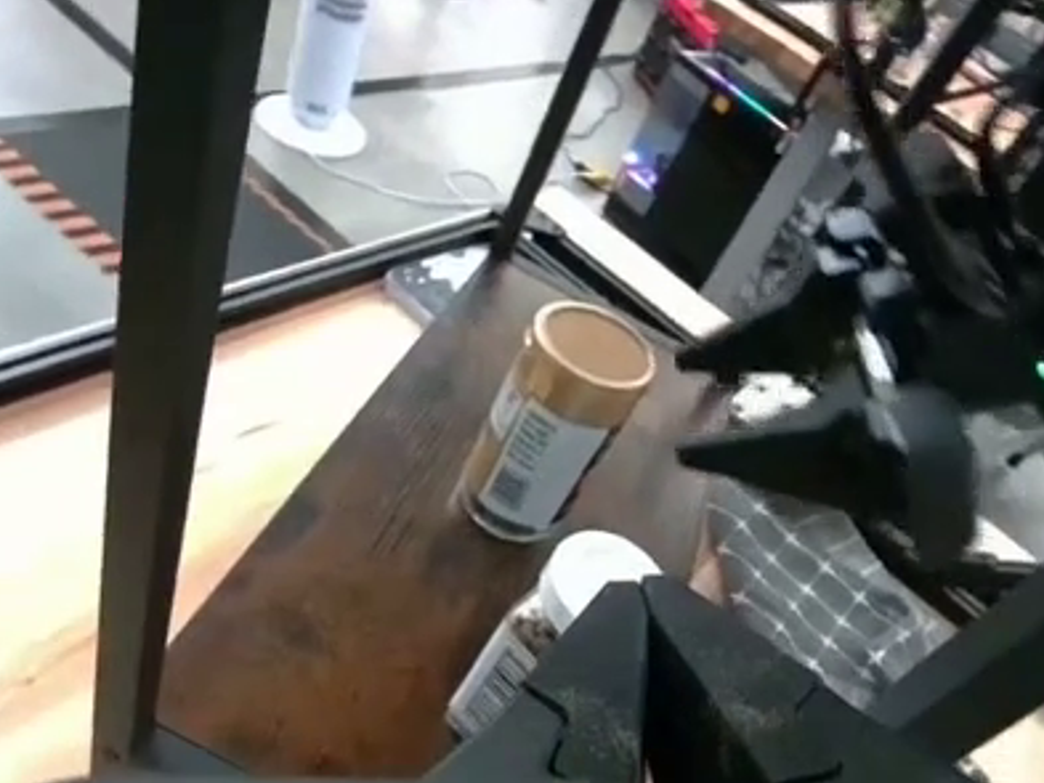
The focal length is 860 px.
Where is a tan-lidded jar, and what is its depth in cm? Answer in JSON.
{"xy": [580, 378], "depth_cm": 36.5}
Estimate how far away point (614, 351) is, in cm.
39.0
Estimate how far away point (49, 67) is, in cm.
222.3
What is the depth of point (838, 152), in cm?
229.2
